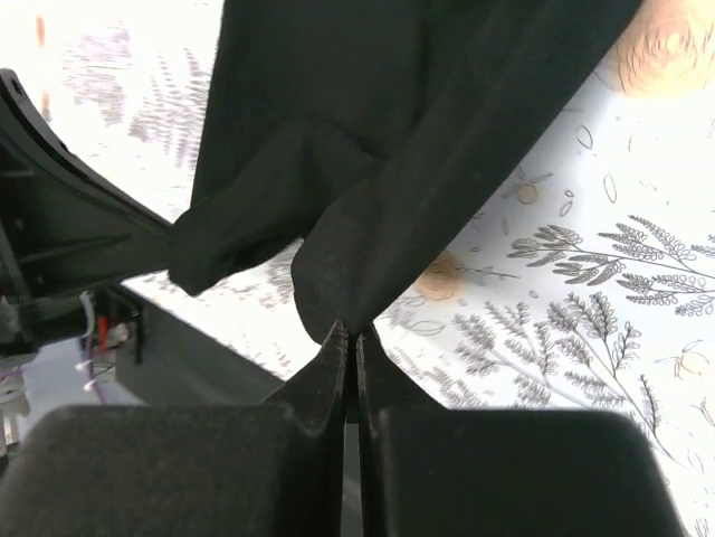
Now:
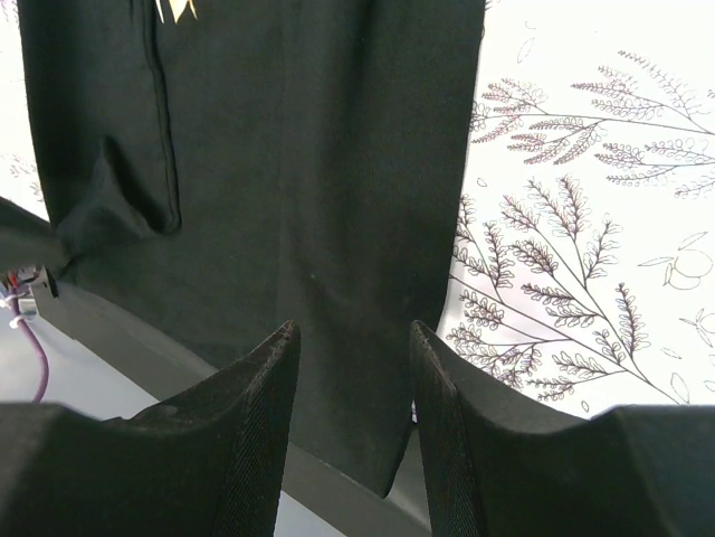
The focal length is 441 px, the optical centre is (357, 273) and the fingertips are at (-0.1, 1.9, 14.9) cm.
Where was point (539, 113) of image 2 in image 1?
[575, 250]
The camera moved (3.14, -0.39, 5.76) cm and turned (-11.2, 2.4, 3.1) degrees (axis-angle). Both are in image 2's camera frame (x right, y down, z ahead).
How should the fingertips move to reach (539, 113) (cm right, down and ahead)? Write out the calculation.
Same point in image 1: (575, 250)
Lens distortion: small
Corrected for the turn = (575, 250) rotated by (11.2, -2.4, -3.1) degrees = (555, 151)
Shift in y = 151 - 113 = 38 px
Pixels from centre = 151 - 273 = -122 px
Depth = (focal length · move down - pixels from centre · move ahead) / shift = (441 · (-0.39) - (-122) · 5.76) / 38 = (-171.99 - (-702.72)) / 38 = 530.73 / 38 = 14.0 cm
Right of the camera = (x - centre x) · depth / focal length = (539 - 357) · 14.0 / 441 = 5.8 cm
Down from the camera = (y - centre y) · depth / focal length = (113 - 273) · 14.0 / 441 = -5.1 cm
Offset = (right, down, depth) - fingertips = (5.8, -5.1, 14.0) - (-0.1, 1.9, 14.9) = (5.9, -7.0, -0.9) cm
Between the fingers? no
